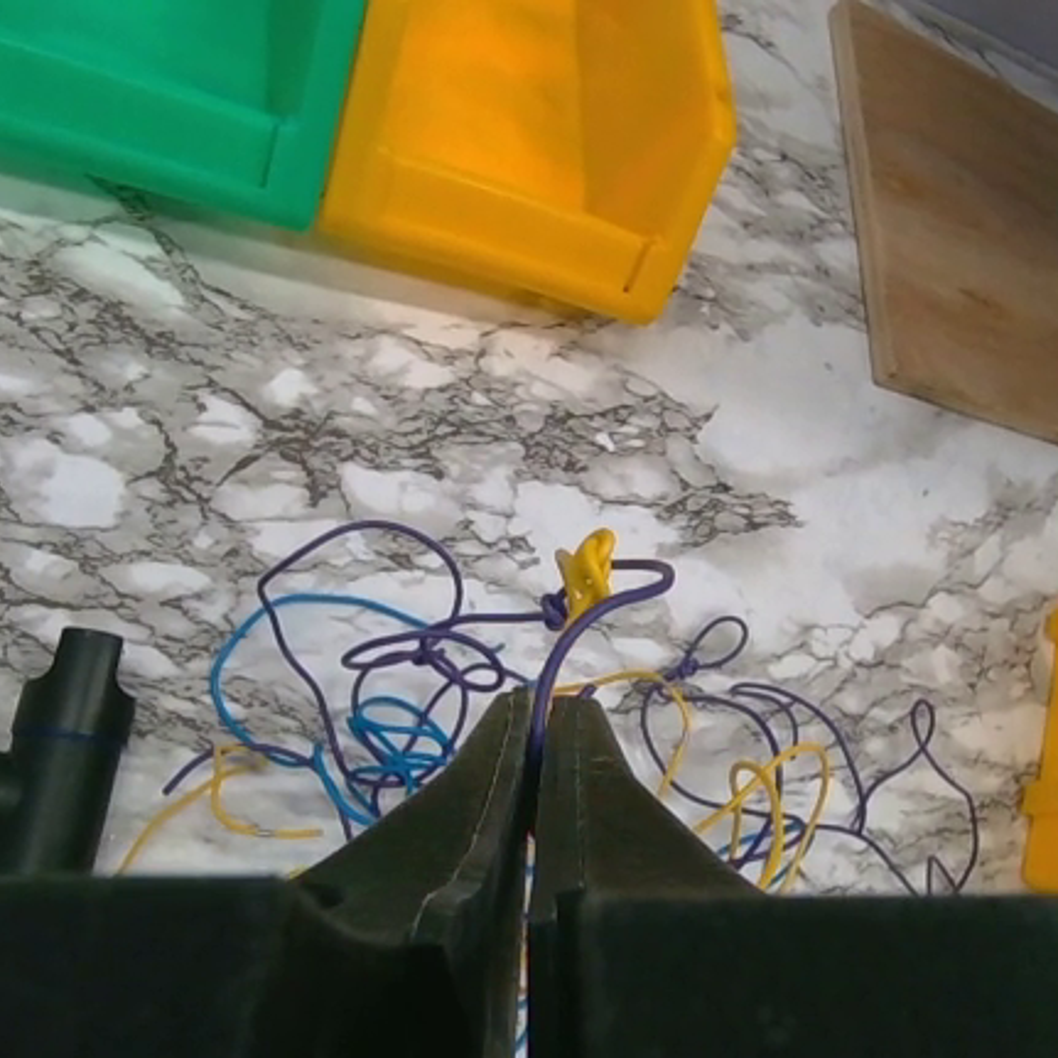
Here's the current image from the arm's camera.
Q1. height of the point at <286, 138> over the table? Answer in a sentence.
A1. Its height is 0.046 meters.

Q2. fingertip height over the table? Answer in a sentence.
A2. The tips are 0.141 meters up.

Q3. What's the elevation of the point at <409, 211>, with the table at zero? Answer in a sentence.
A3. Its height is 0.038 meters.

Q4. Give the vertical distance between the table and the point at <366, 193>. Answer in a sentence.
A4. Its height is 0.040 meters.

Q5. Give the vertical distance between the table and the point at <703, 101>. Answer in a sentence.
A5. It's 0.076 meters up.

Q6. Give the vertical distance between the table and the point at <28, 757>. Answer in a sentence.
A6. Its height is 0.021 meters.

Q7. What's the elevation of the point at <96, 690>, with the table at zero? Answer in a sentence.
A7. Its height is 0.025 meters.

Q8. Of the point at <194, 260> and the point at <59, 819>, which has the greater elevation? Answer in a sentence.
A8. It's the point at <59, 819>.

